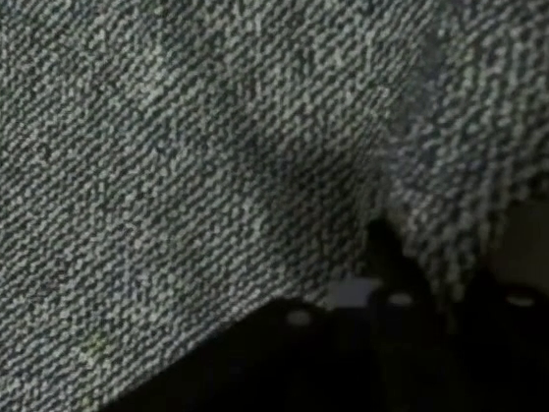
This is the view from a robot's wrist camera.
**For the point at <321, 76> and the point at <502, 84>, how much farther from the camera is the first?**
I'd say 3.6 centimeters.

**distance from the point at <232, 154> to the point at <301, 15>?**
I get 3.9 centimeters.

**checking depth order, the point at <200, 296> or the point at <411, 24> nearer the camera?**
The point at <411, 24>, by the look of it.

**What's the camera's distance to the point at <301, 15>?**
Somewhere near 17.7 centimeters.

**How distant is the point at <285, 54> from the point at <200, 296>?**
Around 6.6 centimeters.

**the depth at the point at <232, 154>?**
Roughly 18.5 centimeters from the viewpoint.

**Does the point at <285, 54> lie beyond 30 centimeters of the camera?**
No.

**Between the point at <502, 84> and the point at <321, 76>, how far is it?**
Roughly 5.0 centimeters in a straight line.

